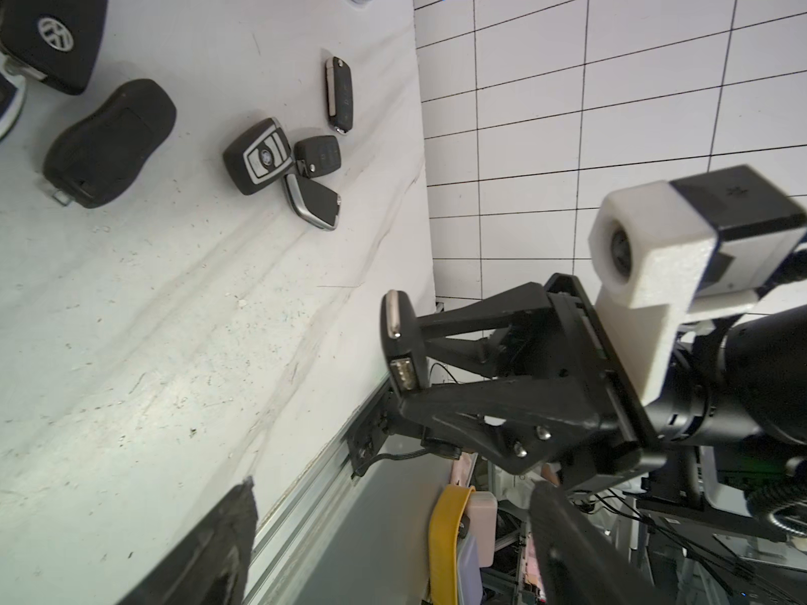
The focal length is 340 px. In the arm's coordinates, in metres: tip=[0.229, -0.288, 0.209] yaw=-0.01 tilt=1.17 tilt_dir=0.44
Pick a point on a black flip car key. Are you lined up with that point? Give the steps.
Black flip car key: at (99, 152)
Going straight down, the gripper lands at: (54, 399)
Gap right in the picture ≈ 0.015 m
Gap up in the picture ≈ 0.118 m
Picture right, in the arm's axes = (cos(yaw), sin(yaw)) = (cos(-0.01), sin(-0.01)) = (1.000, -0.010)
Picture up, in the arm's axes = (-sin(yaw), cos(yaw)) = (0.010, 1.000)
Move = gap right * picture right + gap up * picture up = 0.015 * (1.000, -0.010) + 0.118 * (0.010, 1.000) = (0.016, 0.118) m
Goal = tip + move = (0.229, -0.288) + (0.016, 0.118) = (0.245, -0.170) m
Distance to move = sqrt(0.016^2 + 0.118^2) = 0.119 m
Lined up (within 0.02 m)? 0.119 >= 0.02, so no
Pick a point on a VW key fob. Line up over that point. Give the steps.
VW key fob: at (49, 32)
Going straight down, the gripper lands at: (54, 399)
Gap right in the picture ≈ -0.002 m
Gap up in the picture ≈ 0.164 m
Picture right, in the arm's axes = (cos(yaw), sin(yaw)) = (cos(-0.01), sin(-0.01)) = (1.000, -0.010)
Picture up, in the arm's axes = (-sin(yaw), cos(yaw)) = (0.010, 1.000)
Move = gap right * picture right + gap up * picture up = -0.002 * (1.000, -0.010) + 0.164 * (0.010, 1.000) = (0.000, 0.164) m
Goal = tip + move = (0.229, -0.288) + (0.000, 0.164) = (0.229, -0.124) m
Distance to move = sqrt(0.000^2 + 0.164^2) = 0.164 m
Lined up to begin with (within 0.02 m)? 0.164 >= 0.02, so no
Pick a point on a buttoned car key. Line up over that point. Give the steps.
Buttoned car key: at (318, 149)
Going straight down, the gripper lands at: (54, 399)
Gap right in the picture ≈ 0.198 m
Gap up in the picture ≈ 0.178 m
Picture right, in the arm's axes = (cos(yaw), sin(yaw)) = (cos(-0.01), sin(-0.01)) = (1.000, -0.010)
Picture up, in the arm's axes = (-sin(yaw), cos(yaw)) = (0.010, 1.000)
Move = gap right * picture right + gap up * picture up = 0.198 * (1.000, -0.010) + 0.178 * (0.010, 1.000) = (0.200, 0.176) m
Goal = tip + move = (0.229, -0.288) + (0.200, 0.176) = (0.429, -0.112) m
Distance to move = sqrt(0.200^2 + 0.176^2) = 0.266 m
Lined up to begin with (within 0.02 m)? 0.266 >= 0.02, so no
